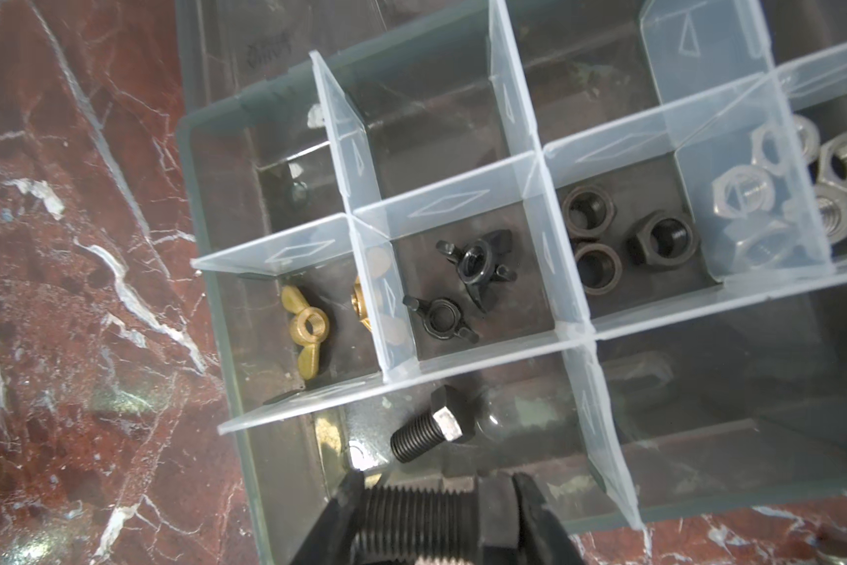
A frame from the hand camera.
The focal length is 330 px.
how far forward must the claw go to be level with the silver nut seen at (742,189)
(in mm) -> 66 mm
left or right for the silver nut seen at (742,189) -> right
